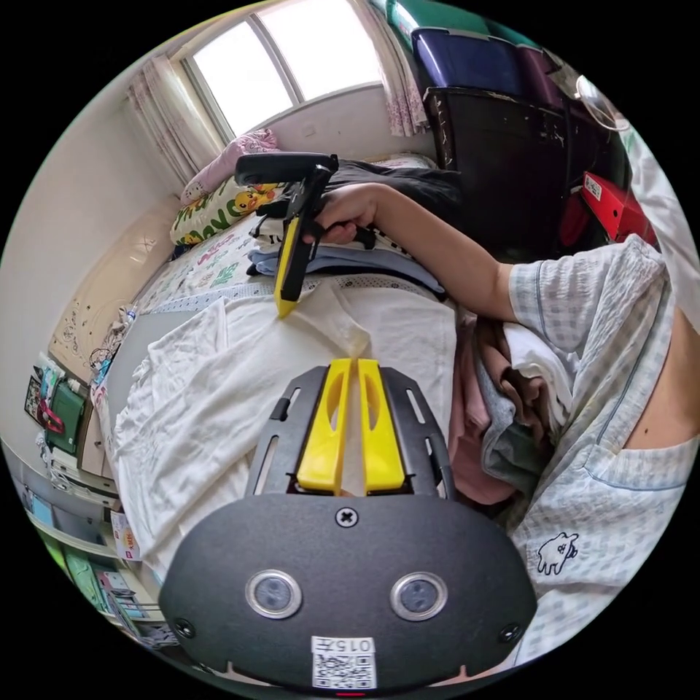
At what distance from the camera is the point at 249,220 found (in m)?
1.00

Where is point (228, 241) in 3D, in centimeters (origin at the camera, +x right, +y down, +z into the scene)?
(-64.8, -60.5, 85.8)

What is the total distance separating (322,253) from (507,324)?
15.44 inches

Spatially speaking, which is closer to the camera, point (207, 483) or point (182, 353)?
point (207, 483)

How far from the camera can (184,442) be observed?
240 millimetres

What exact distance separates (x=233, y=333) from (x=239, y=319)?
3.6 cm

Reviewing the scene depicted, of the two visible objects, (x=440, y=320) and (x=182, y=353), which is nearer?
(x=440, y=320)

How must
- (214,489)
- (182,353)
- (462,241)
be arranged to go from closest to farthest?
(214,489) < (462,241) < (182,353)

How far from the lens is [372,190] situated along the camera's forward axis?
0.823 ft

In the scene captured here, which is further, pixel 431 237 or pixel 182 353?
pixel 182 353

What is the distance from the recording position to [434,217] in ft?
0.90

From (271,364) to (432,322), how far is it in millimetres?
239

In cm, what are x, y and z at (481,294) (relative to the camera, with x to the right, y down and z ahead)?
(23.6, -11.3, 31.9)

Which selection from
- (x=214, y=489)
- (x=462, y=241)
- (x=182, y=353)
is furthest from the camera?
(x=182, y=353)

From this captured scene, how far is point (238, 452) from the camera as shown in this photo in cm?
22.3

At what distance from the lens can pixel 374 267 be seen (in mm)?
364

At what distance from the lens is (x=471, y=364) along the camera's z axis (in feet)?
1.30

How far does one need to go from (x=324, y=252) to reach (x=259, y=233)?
16.8 centimetres

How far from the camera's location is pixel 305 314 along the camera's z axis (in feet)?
1.02

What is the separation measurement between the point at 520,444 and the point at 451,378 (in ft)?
1.02

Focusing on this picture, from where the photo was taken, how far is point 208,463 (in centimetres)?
21.8

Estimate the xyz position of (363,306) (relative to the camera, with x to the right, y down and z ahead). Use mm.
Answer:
(17, -73, 292)

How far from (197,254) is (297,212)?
1456 millimetres
